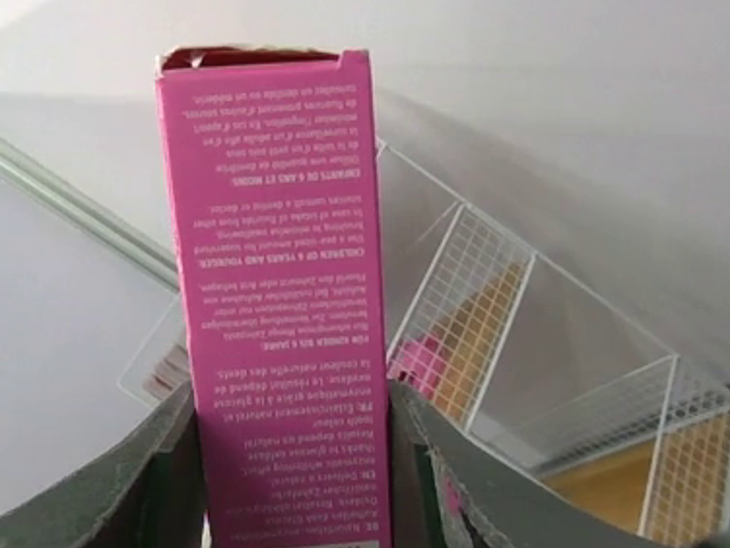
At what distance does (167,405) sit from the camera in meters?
0.13

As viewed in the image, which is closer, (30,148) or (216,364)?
(216,364)

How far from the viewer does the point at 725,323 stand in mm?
704

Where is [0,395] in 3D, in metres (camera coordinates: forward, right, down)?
(0.796, -0.398, 0.133)

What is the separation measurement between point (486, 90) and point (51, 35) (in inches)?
17.96

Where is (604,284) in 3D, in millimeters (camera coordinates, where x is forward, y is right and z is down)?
(726, 222, 10)

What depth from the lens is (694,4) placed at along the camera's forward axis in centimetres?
52.2

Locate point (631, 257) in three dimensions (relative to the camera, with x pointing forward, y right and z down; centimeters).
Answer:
(69.2, 23.6, -1.4)

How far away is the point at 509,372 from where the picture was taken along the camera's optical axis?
0.86m

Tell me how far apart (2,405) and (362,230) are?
79.1 centimetres

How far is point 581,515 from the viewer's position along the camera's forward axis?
0.279 feet

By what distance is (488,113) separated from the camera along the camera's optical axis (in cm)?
64.1

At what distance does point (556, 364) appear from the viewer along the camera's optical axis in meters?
0.83

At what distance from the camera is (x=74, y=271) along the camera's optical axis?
90.5cm

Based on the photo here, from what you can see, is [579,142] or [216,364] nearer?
[216,364]

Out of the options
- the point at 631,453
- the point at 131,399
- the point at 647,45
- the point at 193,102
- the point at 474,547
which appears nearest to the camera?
the point at 474,547

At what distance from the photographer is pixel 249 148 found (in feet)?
0.38

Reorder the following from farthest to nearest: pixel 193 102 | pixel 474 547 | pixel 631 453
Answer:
pixel 631 453
pixel 193 102
pixel 474 547

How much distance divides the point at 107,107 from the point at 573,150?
48.9cm

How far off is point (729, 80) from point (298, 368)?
52.0 cm

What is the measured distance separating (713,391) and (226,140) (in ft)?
2.36

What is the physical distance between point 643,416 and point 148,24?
25.00 inches

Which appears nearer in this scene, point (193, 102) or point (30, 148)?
point (193, 102)
